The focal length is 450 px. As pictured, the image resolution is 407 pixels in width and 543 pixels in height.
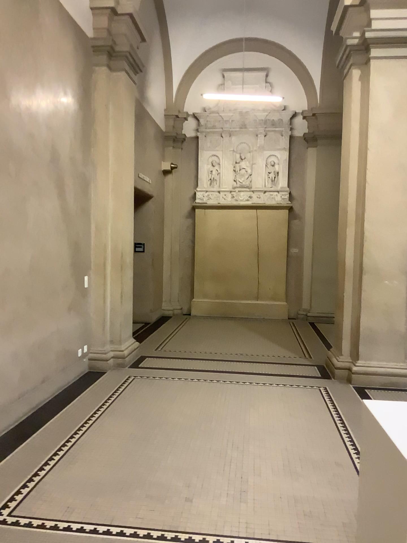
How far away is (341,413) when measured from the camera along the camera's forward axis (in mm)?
4371

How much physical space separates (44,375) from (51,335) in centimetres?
42

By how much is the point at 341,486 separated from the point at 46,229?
353cm

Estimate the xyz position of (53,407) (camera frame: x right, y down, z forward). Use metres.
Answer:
(-1.45, 1.37, 4.35)

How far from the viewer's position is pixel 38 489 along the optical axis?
2957 mm

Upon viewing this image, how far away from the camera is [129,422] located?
405 centimetres

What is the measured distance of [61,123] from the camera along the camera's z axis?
4.98 m

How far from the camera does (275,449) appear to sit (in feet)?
11.8

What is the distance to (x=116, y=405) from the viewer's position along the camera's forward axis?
4453 millimetres

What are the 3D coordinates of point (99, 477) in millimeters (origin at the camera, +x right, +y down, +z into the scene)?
(-712, 1462, 3111)

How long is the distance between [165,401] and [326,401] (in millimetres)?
1695

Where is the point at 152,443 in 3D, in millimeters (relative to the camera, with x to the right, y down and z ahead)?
(-405, 1438, 3643)

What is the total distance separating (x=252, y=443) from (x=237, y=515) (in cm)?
98

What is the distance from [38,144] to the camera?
4.43 meters

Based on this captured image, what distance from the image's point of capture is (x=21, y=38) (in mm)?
4023

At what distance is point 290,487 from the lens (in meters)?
3.04
